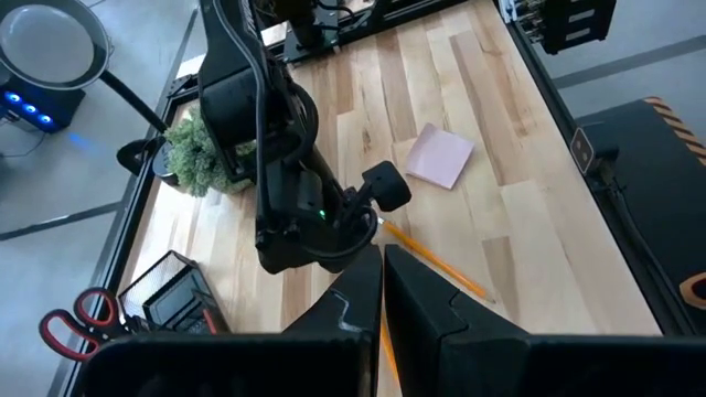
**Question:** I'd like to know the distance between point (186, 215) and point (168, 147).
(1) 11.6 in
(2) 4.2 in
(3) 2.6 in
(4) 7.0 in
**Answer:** (4)

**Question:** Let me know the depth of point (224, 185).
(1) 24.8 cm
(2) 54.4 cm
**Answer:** (2)

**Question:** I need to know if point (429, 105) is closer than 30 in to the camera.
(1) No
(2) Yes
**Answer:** (2)

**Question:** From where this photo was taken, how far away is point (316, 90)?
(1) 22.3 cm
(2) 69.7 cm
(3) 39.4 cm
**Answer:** (2)

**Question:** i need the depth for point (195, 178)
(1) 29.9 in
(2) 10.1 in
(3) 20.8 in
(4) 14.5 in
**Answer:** (3)

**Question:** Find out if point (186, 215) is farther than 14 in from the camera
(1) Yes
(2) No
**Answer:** (1)

